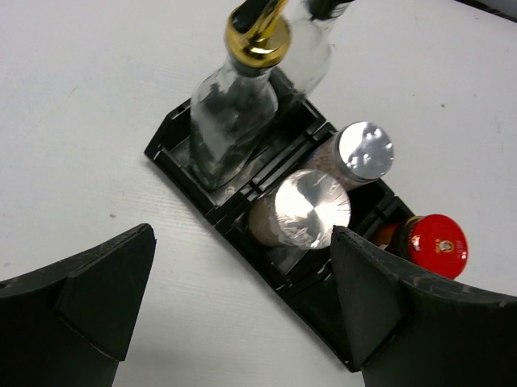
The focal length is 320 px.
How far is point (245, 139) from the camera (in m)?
0.259
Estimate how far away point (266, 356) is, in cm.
38.5
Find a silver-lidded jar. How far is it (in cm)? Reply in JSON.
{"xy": [296, 215], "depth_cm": 26.2}
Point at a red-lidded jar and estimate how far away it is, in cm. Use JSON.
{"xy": [431, 241], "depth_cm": 30.4}
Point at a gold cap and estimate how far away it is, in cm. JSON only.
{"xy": [257, 31], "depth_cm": 15.3}
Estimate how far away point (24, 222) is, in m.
0.357
